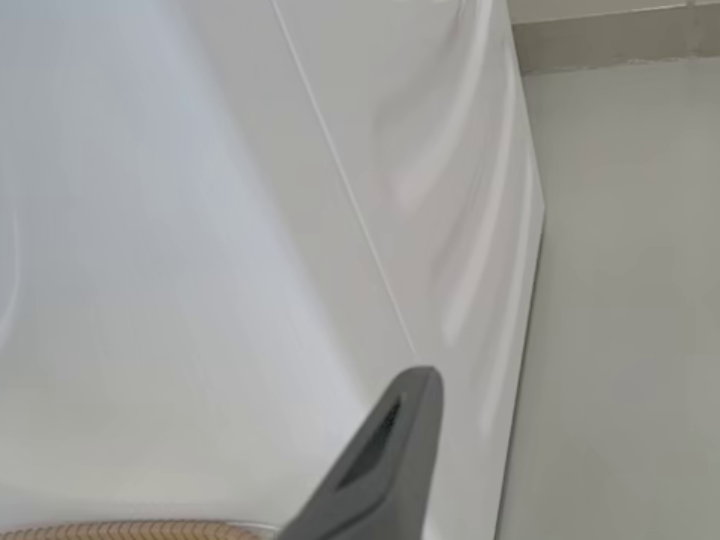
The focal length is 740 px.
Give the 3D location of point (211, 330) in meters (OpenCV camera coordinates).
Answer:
(-0.057, 0.025, 0.319)

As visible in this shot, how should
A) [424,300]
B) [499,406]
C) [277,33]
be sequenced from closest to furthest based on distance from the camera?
[277,33], [424,300], [499,406]

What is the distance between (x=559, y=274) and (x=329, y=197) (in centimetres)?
46.0

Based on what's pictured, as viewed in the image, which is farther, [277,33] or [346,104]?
[346,104]

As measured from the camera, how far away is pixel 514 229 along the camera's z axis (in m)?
0.637

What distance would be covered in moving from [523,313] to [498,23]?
0.813 ft

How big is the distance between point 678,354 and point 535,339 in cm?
13.1

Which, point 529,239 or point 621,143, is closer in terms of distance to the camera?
point 529,239

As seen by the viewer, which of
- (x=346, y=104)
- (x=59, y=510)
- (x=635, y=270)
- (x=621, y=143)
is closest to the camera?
(x=346, y=104)

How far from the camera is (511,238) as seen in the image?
0.621 metres

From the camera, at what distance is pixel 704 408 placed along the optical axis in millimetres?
539

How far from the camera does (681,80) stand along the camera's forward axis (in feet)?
3.118

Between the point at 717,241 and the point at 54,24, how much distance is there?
617mm

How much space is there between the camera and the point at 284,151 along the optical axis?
0.911 feet

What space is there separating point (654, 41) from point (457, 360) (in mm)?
740

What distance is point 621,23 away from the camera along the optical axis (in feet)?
3.246

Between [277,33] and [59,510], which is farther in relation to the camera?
[59,510]

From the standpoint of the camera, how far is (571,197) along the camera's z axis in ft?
2.658

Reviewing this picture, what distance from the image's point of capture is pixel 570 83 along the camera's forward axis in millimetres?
1029

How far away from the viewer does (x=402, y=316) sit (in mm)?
367

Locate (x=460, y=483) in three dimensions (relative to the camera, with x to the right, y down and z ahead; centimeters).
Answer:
(5.7, 12.7, 43.3)

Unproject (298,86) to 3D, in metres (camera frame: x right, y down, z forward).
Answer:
(-0.021, -0.066, 0.288)

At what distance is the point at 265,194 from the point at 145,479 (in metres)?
0.213
